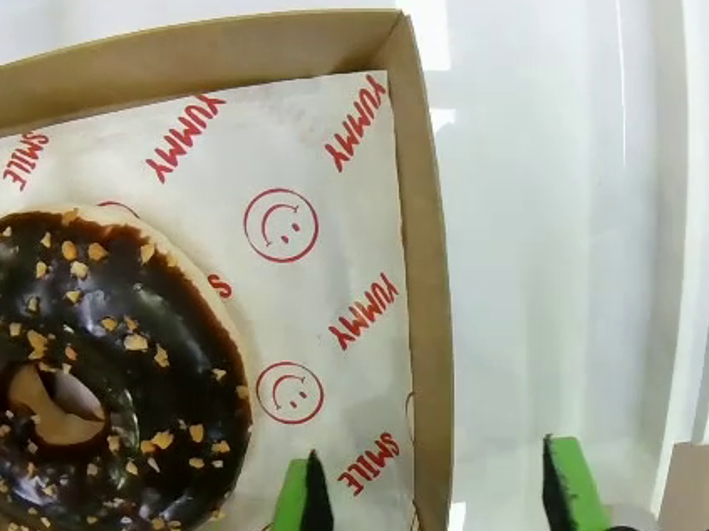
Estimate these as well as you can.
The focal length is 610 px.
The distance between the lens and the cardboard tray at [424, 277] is 5.2 inches.
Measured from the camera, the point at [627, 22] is 4.9 inches away.
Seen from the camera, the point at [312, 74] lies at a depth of 5.2 inches.
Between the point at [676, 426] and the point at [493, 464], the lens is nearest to the point at [676, 426].
